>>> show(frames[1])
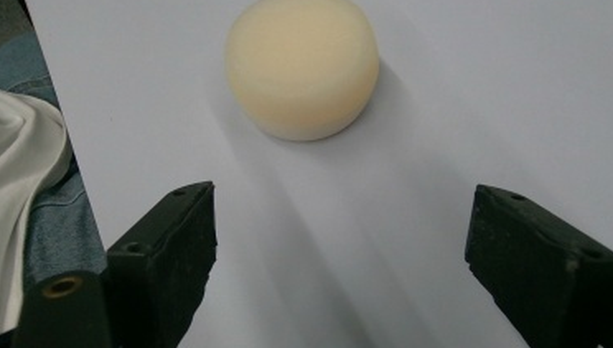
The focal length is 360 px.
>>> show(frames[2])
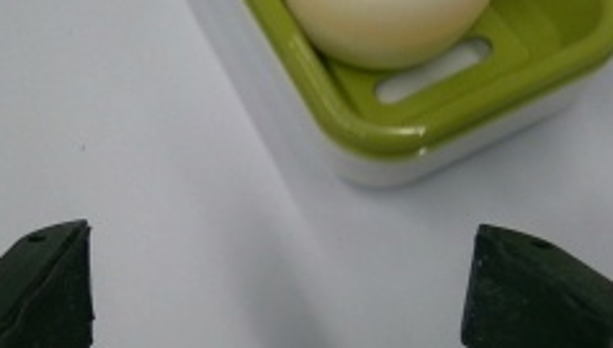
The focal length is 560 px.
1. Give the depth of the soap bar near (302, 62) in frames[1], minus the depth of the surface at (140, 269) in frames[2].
-3.6 centimeters
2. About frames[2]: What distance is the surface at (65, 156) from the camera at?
about 18.9 centimeters
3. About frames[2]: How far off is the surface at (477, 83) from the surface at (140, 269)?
about 12.2 centimeters
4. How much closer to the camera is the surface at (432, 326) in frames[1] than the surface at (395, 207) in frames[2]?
5.4 centimeters
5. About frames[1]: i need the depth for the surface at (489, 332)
about 12.5 centimeters
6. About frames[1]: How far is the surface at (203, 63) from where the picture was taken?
about 18.9 centimeters
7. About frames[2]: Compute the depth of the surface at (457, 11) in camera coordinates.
about 17.2 centimeters
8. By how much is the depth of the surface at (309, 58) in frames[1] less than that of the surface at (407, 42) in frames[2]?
3.7 centimeters
